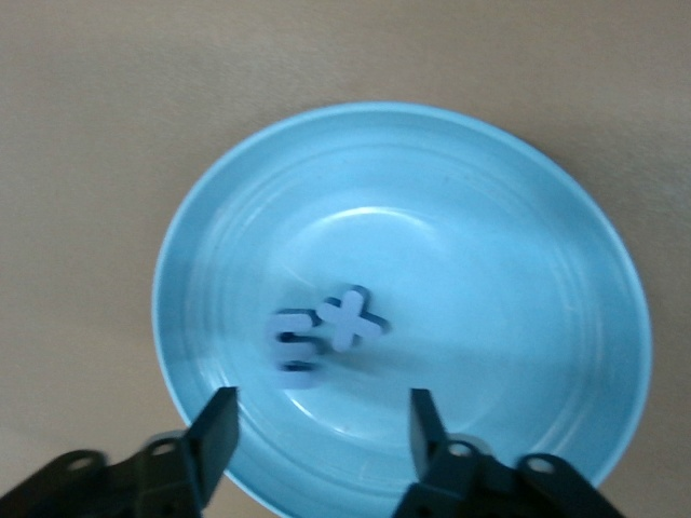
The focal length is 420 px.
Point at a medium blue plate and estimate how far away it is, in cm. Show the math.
Pixel: (502, 281)
Edge pixels: (157, 342), (634, 269)
Size in the image = √((634 - 157)² + (342 - 269)²) = 483 px
Actual size ≈ 19.1 cm
Depth = focal length × actual size / size in the image = 420 × 19.1 / 483 = 16.6 cm
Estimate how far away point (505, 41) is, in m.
0.151
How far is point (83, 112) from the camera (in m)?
0.195
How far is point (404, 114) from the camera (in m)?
0.141
